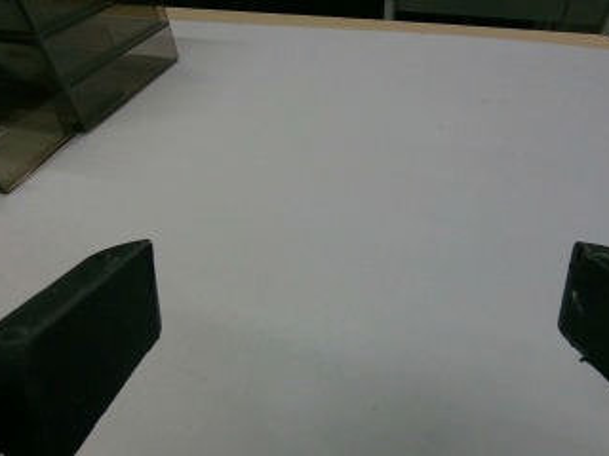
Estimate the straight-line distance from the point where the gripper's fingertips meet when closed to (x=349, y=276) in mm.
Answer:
91

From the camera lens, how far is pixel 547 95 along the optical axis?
1.009ft

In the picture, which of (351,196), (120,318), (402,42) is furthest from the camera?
(402,42)

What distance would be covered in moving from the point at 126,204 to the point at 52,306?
0.659ft

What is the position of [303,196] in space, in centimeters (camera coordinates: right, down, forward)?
(0.0, -1.9, 24.5)

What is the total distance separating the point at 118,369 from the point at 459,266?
0.165m

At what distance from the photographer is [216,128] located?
30.6 cm

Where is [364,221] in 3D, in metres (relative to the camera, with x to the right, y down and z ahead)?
(0.033, -0.004, 0.227)

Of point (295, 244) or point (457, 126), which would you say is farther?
point (457, 126)

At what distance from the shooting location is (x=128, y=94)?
1.128ft

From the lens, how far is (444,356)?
0.551ft

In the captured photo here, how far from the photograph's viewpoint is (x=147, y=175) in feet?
0.886

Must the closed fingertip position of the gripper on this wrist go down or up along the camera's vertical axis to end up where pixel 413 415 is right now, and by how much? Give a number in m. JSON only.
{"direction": "down", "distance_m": 0.062}

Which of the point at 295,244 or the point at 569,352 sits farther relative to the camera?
the point at 295,244

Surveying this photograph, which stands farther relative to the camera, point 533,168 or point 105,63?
point 105,63

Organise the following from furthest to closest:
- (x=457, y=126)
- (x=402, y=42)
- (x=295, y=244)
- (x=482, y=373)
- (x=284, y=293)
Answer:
(x=402, y=42) → (x=457, y=126) → (x=295, y=244) → (x=284, y=293) → (x=482, y=373)

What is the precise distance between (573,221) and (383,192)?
103mm

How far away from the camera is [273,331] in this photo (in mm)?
183

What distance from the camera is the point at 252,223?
0.232 metres

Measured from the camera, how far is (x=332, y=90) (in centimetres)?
33.5

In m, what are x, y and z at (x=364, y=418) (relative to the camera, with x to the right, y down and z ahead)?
(0.023, 0.072, 0.153)

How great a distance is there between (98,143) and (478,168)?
0.863 ft

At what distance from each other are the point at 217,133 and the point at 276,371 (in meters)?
0.189

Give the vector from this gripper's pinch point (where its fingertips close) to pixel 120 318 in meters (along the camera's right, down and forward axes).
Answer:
(-0.048, 0.008, -0.034)

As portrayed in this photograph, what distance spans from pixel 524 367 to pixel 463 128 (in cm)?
17.7

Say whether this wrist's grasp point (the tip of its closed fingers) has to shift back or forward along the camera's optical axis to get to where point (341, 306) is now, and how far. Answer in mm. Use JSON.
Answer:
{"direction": "forward", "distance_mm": 77}

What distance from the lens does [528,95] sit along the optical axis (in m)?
0.309
